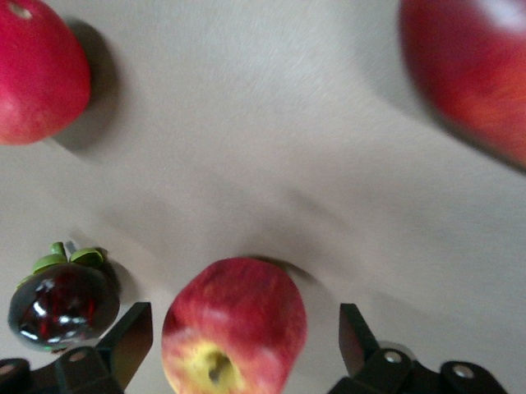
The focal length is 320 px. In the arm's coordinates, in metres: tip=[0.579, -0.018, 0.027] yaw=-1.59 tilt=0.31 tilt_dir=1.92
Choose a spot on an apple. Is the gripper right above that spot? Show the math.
Apple: pixel (234, 324)
Going straight down, the gripper lands at: (245, 320)
Gap right in the picture ~ 0.006 m (as if seen from straight overhead; perspective puts the point's pixel left of the landing spot)
Gap up in the picture ~ 0.016 m
Picture right, in the arm's axes = (cos(yaw), sin(yaw)) = (cos(-1.59), sin(-1.59)) = (-0.019, -1.000)
Picture up, in the arm's axes = (-sin(yaw), cos(yaw)) = (1.000, -0.019)
Move = gap right * picture right + gap up * picture up = 0.006 * (-0.019, -1.000) + 0.016 * (1.000, -0.019) = (0.016, -0.006) m
New position = tip + move = (0.579, -0.018) + (0.016, -0.006) = (0.595, -0.024) m
Length of the move = sqrt(0.016**2 + (-0.006)**2) = 0.017 m
Lined up (within 0.02 m)? 0.017 < 0.02, so yes
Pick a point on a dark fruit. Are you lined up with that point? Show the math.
Dark fruit: pixel (62, 302)
Going straight down, the gripper lands at: (245, 320)
Gap right in the picture ~ -0.112 m
Gap up in the picture ~ -0.001 m
Picture right, in the arm's axes = (cos(yaw), sin(yaw)) = (cos(-1.59), sin(-1.59)) = (-0.019, -1.000)
Picture up, in the arm's axes = (-sin(yaw), cos(yaw)) = (1.000, -0.019)
Move = gap right * picture right + gap up * picture up = -0.112 * (-0.019, -1.000) + (-0.001) * (1.000, -0.019) = (0.001, 0.112) m
New position = tip + move = (0.579, -0.018) + (0.001, 0.112) = (0.580, 0.094) m
Length of the move = sqrt(0.001**2 + 0.112**2) = 0.112 m
Lined up (within 0.02 m)? 0.112 >= 0.02, so no
